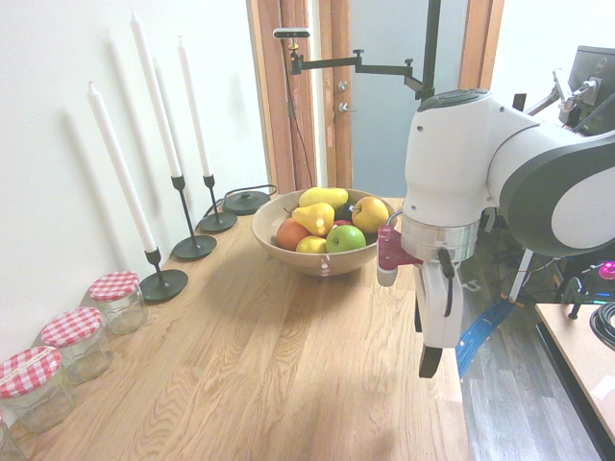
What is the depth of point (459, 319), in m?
0.390
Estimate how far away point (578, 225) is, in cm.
29.8
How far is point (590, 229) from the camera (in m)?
0.298
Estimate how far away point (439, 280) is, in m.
0.398
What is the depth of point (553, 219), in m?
0.303
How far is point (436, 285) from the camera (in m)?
0.394
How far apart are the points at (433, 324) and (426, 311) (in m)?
0.015
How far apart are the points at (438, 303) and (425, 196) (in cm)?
11.2
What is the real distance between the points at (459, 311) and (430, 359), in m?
0.120
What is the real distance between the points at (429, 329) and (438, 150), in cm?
18.6
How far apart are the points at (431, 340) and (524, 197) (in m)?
0.177
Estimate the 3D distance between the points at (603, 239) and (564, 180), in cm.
6.1
